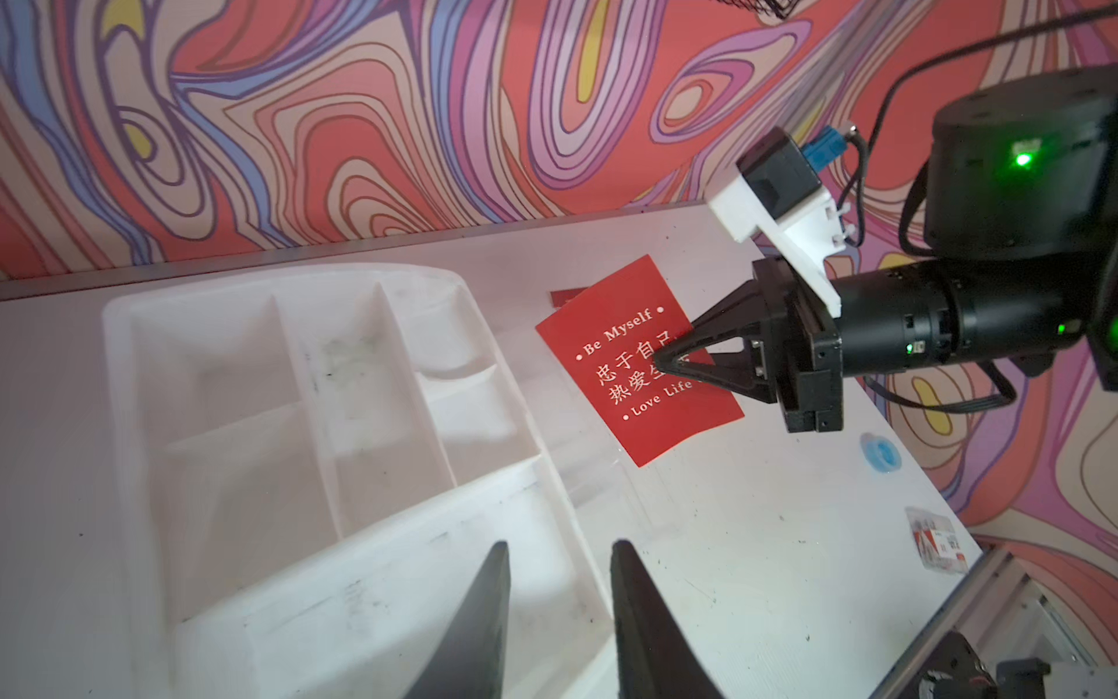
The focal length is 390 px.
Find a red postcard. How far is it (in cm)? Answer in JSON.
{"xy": [660, 430], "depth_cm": 31.0}
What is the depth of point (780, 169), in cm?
19.9
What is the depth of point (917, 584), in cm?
53.6
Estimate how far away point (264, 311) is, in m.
0.20
